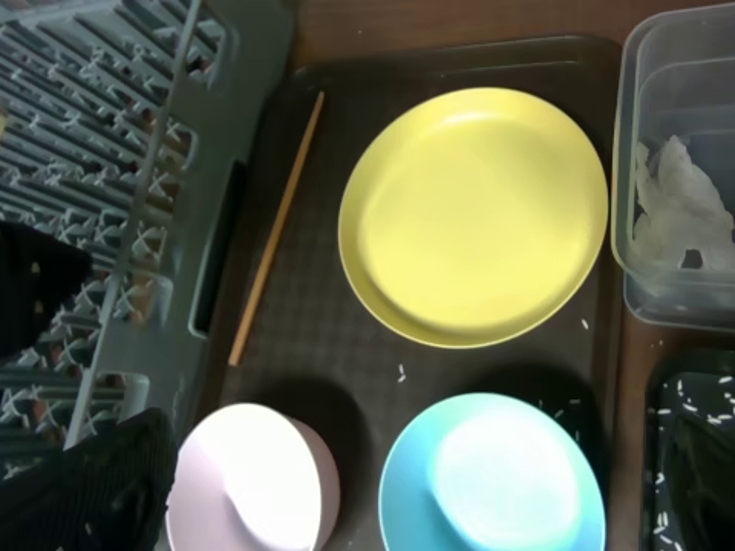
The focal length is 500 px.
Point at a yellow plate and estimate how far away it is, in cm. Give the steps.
Location: (473, 208)
Edge pixels: (375, 315), (570, 120)
Span in the image = √((570 - 375)² + (315 - 120)²) = 276 px
Actual span ≈ 18.8 cm
Distance = focal length · actual span / span in the image = 500 · 18.8 / 276 = 34.1 cm
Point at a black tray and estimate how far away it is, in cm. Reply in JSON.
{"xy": [323, 357], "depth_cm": 36.5}
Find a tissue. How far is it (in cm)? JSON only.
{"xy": [685, 222], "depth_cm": 28.1}
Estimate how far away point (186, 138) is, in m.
0.371
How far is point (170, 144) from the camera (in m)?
0.360
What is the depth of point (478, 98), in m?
0.360
